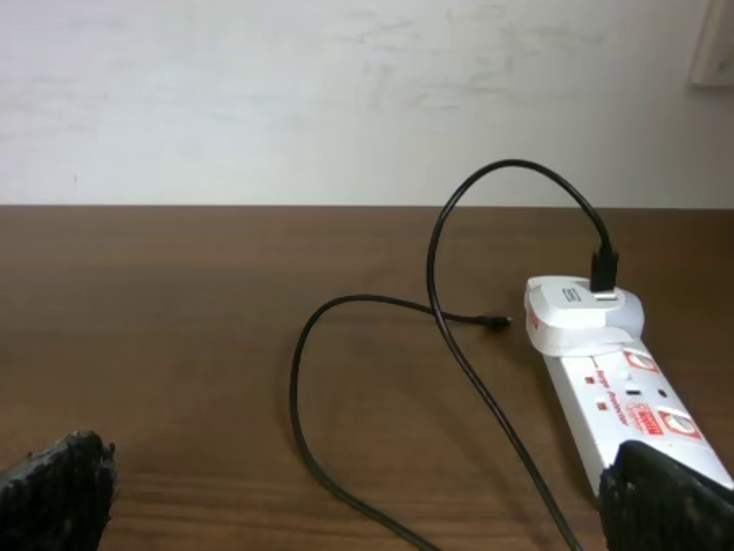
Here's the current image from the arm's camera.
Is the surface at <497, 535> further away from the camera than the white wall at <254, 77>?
No
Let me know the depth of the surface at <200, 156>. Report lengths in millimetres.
597 mm
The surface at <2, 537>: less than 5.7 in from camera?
Yes
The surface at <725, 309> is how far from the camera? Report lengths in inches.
17.2 in
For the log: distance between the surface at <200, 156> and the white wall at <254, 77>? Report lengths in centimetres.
11.2 cm
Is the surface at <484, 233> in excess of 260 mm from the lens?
Yes
